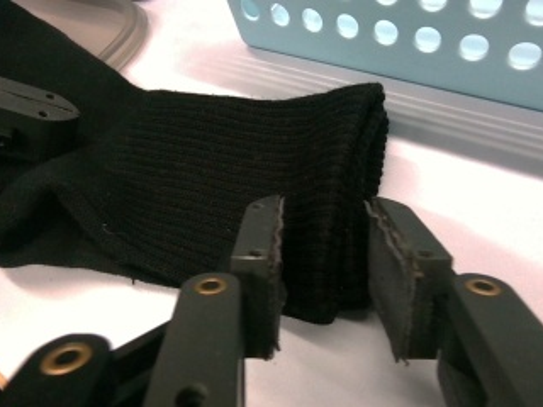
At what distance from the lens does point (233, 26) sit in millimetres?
189

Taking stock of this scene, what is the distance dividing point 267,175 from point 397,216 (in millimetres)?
46

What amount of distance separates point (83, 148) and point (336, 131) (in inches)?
4.04

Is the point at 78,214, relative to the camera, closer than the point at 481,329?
No

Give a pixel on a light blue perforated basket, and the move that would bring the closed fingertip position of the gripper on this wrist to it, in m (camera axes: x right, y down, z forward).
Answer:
(460, 43), offset (0.045, -0.058, 0.003)

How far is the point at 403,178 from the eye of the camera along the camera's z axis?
0.120m

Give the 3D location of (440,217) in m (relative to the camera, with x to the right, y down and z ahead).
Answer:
(0.052, 0.004, 0.110)

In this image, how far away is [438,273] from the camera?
0.064 m

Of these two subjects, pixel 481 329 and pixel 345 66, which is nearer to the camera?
pixel 481 329

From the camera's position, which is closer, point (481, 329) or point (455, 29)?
point (481, 329)

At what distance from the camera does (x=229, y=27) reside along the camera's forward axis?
0.188 meters

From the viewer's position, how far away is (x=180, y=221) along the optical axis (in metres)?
0.111

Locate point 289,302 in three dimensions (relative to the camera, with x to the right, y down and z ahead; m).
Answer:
(0.004, 0.024, 0.090)

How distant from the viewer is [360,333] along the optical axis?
0.097 metres

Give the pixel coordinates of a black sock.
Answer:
(190, 170)

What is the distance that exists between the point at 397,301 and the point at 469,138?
0.080 m

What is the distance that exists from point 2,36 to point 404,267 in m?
0.218

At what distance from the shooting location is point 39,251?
0.119 meters

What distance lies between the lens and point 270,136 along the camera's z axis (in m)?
0.120
